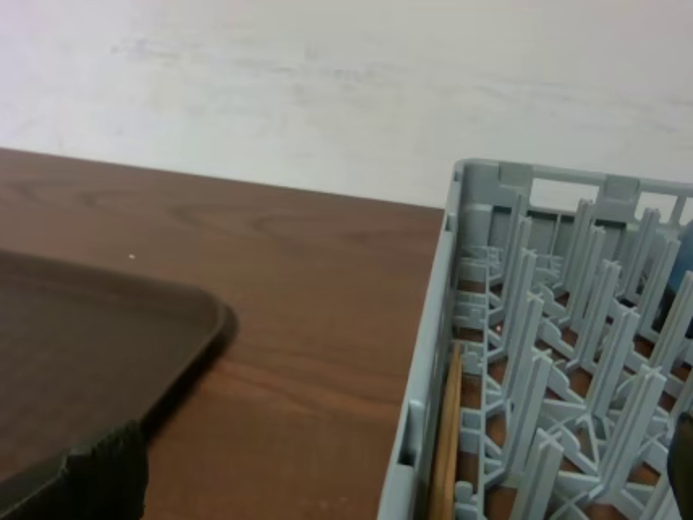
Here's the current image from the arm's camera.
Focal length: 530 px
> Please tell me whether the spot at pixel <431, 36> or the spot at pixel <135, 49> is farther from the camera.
The spot at pixel <135, 49>
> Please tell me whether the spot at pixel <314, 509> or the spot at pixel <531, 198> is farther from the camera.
The spot at pixel <531, 198>
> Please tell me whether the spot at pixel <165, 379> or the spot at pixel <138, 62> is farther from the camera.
The spot at pixel <138, 62>
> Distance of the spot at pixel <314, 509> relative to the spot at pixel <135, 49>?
55.7 centimeters
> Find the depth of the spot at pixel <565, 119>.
52.7 centimeters
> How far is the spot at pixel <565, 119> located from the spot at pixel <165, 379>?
44.6 centimeters
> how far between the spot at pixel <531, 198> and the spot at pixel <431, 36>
20.0 centimeters
